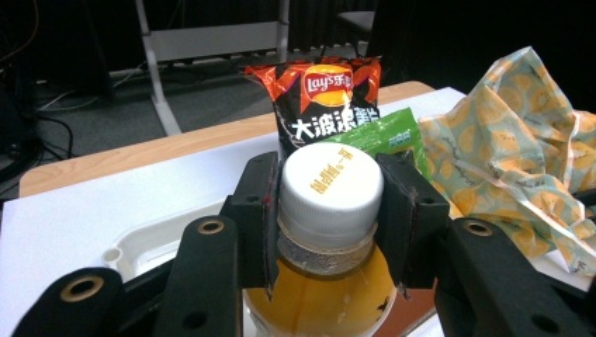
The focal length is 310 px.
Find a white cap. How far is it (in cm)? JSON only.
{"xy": [332, 177], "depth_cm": 9.2}
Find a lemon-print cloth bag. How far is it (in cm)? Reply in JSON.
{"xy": [509, 143], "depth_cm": 32.3}
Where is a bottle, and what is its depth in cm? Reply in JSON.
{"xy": [333, 288], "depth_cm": 9.6}
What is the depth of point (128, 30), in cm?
171.8
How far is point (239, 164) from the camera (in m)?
0.430
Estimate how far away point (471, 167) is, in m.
0.353
